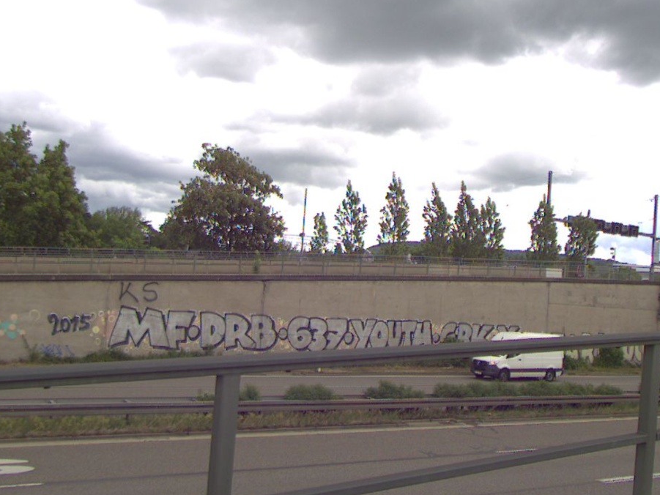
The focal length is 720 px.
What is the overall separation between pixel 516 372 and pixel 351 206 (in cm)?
2559

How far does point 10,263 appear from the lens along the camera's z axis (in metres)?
36.9

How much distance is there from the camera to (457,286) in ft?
148

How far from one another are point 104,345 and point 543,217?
4497 centimetres

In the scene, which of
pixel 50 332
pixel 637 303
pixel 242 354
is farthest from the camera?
pixel 637 303

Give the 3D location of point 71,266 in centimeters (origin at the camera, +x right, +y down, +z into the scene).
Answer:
(-1395, 97, 3856)

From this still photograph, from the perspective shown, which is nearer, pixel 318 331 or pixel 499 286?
pixel 318 331

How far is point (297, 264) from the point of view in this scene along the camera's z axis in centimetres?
4618

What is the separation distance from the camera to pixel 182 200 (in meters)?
45.3

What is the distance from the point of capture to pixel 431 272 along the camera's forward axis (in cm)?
4366

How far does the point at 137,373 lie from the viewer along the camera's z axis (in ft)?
95.8

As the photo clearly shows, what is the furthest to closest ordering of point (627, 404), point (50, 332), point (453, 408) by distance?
point (50, 332), point (627, 404), point (453, 408)

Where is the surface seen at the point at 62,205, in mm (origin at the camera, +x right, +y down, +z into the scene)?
(-15049, -2273, 40300)

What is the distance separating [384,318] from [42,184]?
67.6 ft

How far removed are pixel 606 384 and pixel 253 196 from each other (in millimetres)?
25400

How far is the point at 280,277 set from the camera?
1500 inches

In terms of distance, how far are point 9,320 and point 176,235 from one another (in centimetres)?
1703

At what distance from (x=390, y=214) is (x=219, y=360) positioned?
24.3m

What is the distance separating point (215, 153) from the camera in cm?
4651

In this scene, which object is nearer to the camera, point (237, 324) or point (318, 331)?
point (237, 324)

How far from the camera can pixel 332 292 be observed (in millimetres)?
39977

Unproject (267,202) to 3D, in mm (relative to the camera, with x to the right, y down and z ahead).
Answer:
(-4226, -2935, 48816)
